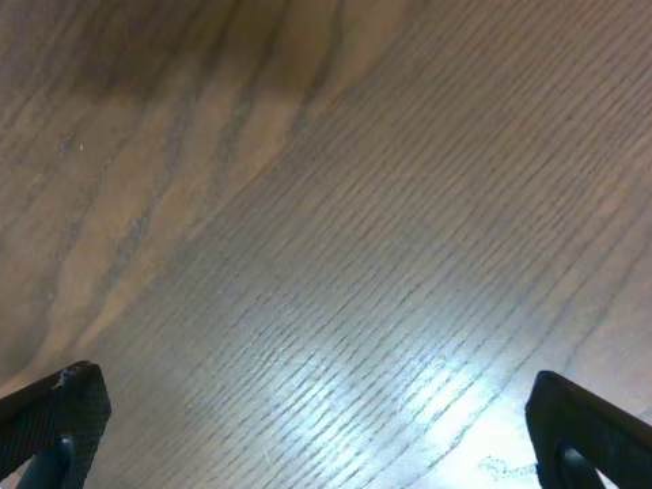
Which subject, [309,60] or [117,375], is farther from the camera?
[117,375]

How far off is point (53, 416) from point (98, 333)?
138 mm

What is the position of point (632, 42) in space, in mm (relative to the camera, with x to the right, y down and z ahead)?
(128, -84, 186)

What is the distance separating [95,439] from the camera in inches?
3.62

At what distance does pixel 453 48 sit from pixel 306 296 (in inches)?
4.86

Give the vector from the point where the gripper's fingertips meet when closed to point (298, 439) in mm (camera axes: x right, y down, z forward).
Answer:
(-10, 62, 122)

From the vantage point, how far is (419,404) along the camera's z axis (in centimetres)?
21.6

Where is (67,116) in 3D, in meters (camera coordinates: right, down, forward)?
(-0.110, -0.054, 0.182)

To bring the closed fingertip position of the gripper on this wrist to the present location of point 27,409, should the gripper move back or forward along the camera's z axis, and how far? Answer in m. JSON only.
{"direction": "back", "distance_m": 0.025}

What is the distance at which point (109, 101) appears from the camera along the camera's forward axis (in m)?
0.181

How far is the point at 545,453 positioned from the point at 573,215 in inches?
5.51

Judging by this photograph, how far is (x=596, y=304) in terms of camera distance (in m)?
0.209

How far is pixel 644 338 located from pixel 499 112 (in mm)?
131

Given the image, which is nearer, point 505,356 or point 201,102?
point 201,102

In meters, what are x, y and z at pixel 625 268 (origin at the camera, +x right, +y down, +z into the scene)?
(0.138, 0.011, 0.206)

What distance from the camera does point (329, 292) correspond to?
0.202m

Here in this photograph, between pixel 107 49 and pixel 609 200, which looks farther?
pixel 609 200

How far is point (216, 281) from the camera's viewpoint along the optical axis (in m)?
0.199

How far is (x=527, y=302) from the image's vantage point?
8.16 inches

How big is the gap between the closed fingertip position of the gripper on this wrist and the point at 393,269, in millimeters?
114

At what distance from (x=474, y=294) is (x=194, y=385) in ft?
0.454

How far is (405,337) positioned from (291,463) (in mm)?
86

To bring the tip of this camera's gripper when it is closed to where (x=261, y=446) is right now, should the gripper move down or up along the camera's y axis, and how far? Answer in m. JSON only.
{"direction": "down", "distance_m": 0.065}

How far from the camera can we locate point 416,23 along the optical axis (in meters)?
0.181

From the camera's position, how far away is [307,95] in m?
0.184
